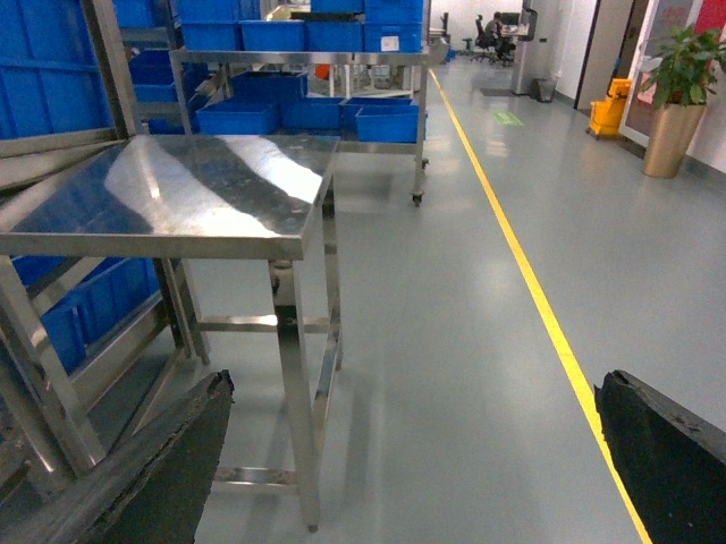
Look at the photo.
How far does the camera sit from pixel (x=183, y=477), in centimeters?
about 7.9 centimeters
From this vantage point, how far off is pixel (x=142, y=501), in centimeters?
about 6.7 centimeters
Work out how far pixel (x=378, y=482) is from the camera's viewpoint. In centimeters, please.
about 120.4 centimeters
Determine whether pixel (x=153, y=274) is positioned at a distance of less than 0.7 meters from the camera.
no
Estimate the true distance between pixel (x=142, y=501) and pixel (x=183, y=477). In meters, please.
about 0.012 meters
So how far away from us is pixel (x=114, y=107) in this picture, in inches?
about 45.3 inches
